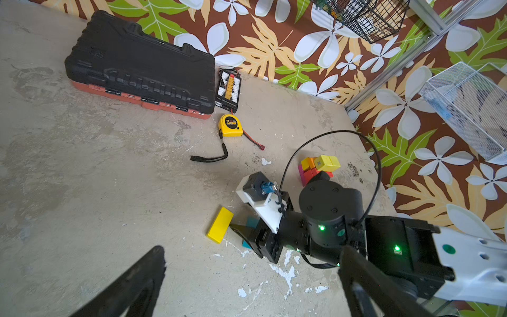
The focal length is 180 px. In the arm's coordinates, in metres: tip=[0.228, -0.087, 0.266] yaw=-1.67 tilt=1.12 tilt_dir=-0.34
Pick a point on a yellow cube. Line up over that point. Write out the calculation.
Yellow cube: at (217, 231)
Where the gripper would land: (179, 277)
Gap right in the picture ≈ 0.052 m
Gap up in the picture ≈ 0.066 m
Picture right, in the arm's axes = (cos(yaw), sin(yaw)) = (cos(-1.67), sin(-1.67)) = (-0.099, -0.995)
Picture up, in the arm's axes = (-sin(yaw), cos(yaw)) = (0.995, -0.099)
Move = gap right × picture right + gap up × picture up = 0.052 × (-0.099, -0.995) + 0.066 × (0.995, -0.099) = (0.061, -0.058) m
New position = tip + move = (0.228, -0.087) + (0.061, -0.058) = (0.289, -0.145) m
Length of the move = √(0.061² + (-0.058)²) = 0.084 m
Lined up before the move (within 0.02 m)? 0.084 ≥ 0.02, so no
